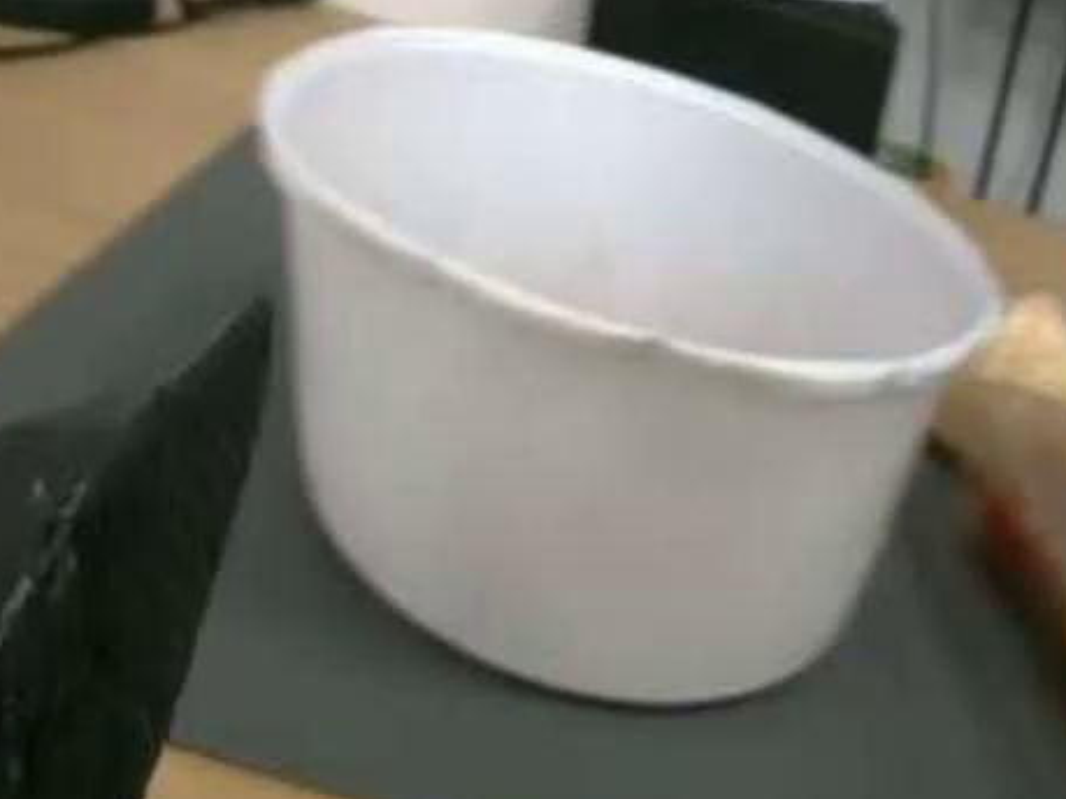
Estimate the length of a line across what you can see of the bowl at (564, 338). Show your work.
Real size ≈ 22.0 cm
Endpoints: (419, 629), (692, 82)
Size in the image = √((692 - 419)² + (629 - 82)²) = 611 px
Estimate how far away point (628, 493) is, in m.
0.286
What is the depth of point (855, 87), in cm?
72.6
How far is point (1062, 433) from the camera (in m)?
0.427
